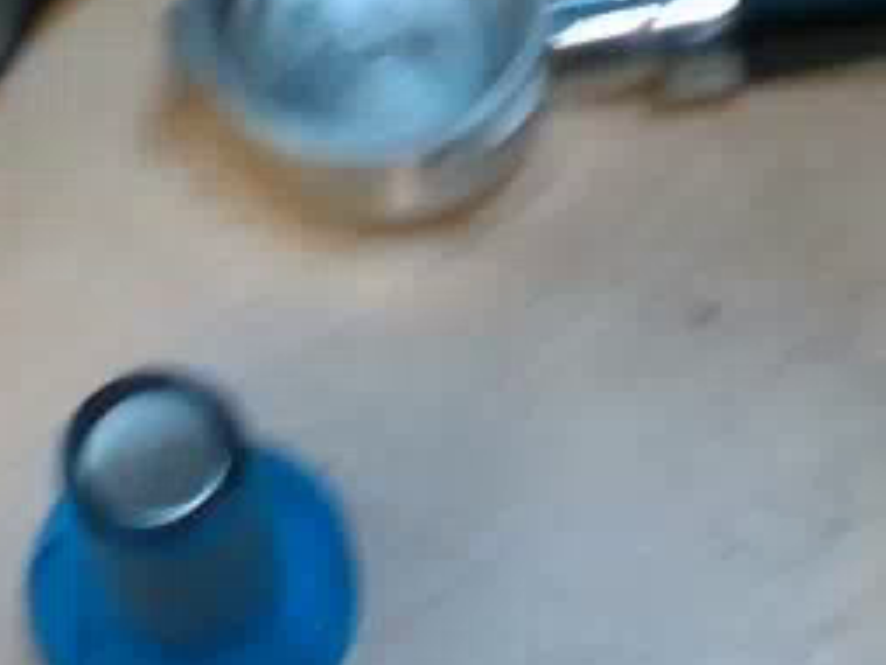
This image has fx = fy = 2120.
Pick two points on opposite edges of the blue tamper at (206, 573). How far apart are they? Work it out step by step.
True size ≈ 5.0 cm
Opposite edges: (42, 527), (356, 615)
Apparent size = √((356 - 42)² + (615 - 527)²) = 326 px
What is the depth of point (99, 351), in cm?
35.6
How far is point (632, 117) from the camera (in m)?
0.378
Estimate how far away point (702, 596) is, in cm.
33.5
